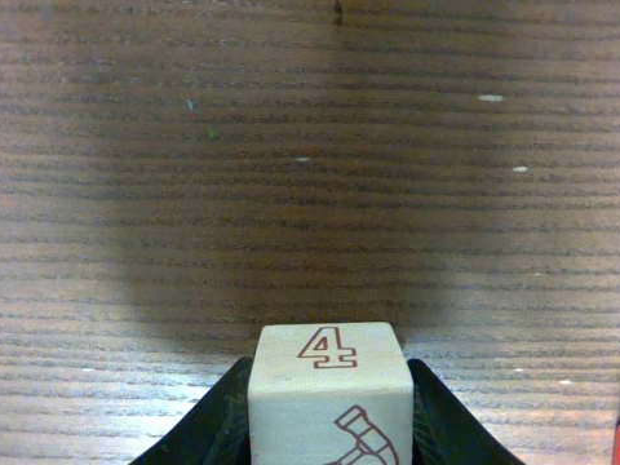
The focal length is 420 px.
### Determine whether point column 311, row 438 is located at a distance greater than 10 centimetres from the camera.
No.

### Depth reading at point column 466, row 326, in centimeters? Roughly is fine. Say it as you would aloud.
Ten centimetres.

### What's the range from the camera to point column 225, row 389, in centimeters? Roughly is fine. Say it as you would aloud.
Eight centimetres.

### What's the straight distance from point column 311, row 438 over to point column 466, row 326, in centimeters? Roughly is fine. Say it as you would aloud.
Five centimetres.

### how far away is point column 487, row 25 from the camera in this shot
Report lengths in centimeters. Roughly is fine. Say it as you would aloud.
Nine centimetres.

